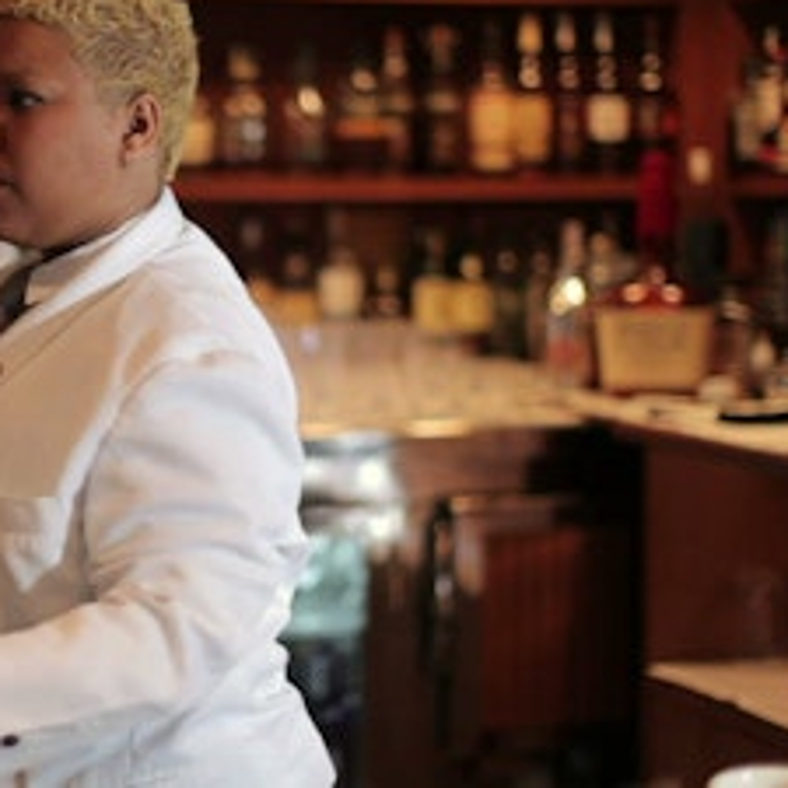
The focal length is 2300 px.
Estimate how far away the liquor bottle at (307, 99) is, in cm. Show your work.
Edges: (305, 45), (304, 169)
Actual span: about 26.7 cm
Span in the image = sqrt((305 - 304)^2 + (169 - 45)^2) = 124 px
Depth = focal length * actual span / span in the image = 2300 * 26.7 / 124 = 495.2 cm
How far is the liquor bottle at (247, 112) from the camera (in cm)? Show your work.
Edges: (245, 45), (244, 165)
Actual span: about 25.7 cm
Span in the image = sqrt((245 - 244)^2 + (165 - 45)^2) = 120 px
Depth = focal length * actual span / span in the image = 2300 * 25.7 / 120 = 492.6 cm
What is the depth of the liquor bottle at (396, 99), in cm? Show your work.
Edges: (393, 26), (402, 170)
Actual span: about 31.3 cm
Span in the image = sqrt((402 - 393)^2 + (170 - 26)^2) = 144 px
Depth = focal length * actual span / span in the image = 2300 * 31.3 / 144 = 499.9 cm
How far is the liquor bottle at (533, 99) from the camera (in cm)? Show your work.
Edges: (533, 12), (533, 168)
Actual span: about 34.0 cm
Span in the image = 168 - 12 = 156 px
Depth = focal length * actual span / span in the image = 2300 * 34.0 / 156 = 501.3 cm
